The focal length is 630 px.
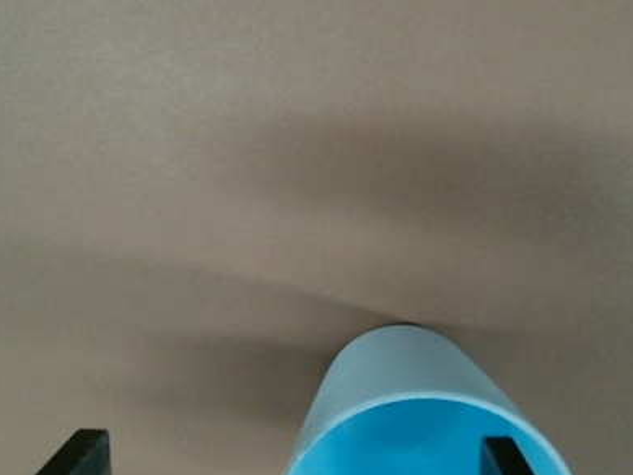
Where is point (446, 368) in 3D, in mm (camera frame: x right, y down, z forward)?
(37, 37, 177)

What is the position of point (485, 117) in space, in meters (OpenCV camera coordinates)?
(0.059, -0.042, 0.216)

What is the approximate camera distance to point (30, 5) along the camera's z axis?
21.7 cm

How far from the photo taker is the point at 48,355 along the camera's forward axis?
239mm

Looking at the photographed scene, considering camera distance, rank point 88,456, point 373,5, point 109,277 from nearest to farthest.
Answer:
point 88,456
point 373,5
point 109,277

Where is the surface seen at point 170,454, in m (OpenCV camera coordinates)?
(-0.056, 0.083, 0.243)

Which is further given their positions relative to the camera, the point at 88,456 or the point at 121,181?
the point at 121,181

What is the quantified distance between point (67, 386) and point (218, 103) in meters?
0.121

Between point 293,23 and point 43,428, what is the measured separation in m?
0.177

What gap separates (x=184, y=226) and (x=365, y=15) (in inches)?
3.83

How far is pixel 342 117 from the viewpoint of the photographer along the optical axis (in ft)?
0.718

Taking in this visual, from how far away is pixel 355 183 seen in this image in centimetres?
22.2

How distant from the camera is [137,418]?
241 mm

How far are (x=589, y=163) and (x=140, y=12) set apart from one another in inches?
6.47

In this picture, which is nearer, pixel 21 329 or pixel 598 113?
pixel 598 113

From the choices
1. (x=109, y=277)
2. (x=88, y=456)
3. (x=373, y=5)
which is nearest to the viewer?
(x=88, y=456)

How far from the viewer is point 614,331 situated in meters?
0.227

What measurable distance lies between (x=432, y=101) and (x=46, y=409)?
0.183 metres

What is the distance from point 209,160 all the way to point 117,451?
0.117 metres

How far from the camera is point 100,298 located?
234 millimetres

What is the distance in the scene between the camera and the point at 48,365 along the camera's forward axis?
0.239 m

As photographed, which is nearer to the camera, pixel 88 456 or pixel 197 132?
pixel 88 456

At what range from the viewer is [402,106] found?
217 mm
